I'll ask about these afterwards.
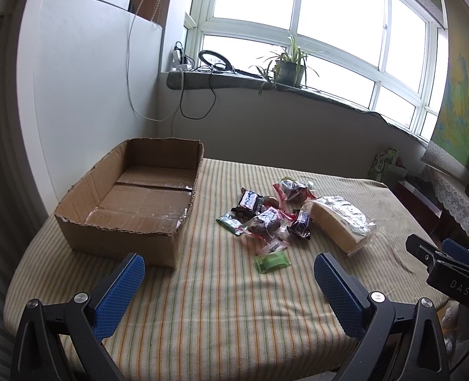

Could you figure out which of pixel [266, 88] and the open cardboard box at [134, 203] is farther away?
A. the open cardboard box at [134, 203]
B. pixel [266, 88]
B. pixel [266, 88]

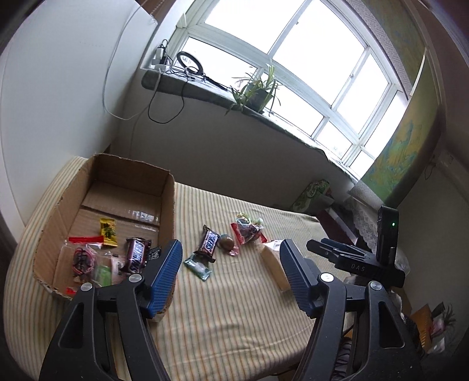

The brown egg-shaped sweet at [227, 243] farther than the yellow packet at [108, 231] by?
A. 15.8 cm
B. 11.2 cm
B. 11.2 cm

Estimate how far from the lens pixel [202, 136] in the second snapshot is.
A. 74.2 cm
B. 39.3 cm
A. 74.2 cm

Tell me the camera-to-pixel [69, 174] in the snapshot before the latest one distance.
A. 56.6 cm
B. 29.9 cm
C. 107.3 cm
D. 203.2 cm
B. 29.9 cm

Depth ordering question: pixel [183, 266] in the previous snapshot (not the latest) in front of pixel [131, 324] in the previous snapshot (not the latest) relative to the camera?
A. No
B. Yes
A. No

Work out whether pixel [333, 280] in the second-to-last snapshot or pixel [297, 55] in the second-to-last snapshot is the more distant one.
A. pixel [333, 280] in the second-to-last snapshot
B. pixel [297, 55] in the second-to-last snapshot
B. pixel [297, 55] in the second-to-last snapshot

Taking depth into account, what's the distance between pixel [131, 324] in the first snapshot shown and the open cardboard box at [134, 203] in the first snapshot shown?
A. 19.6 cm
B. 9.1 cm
A. 19.6 cm

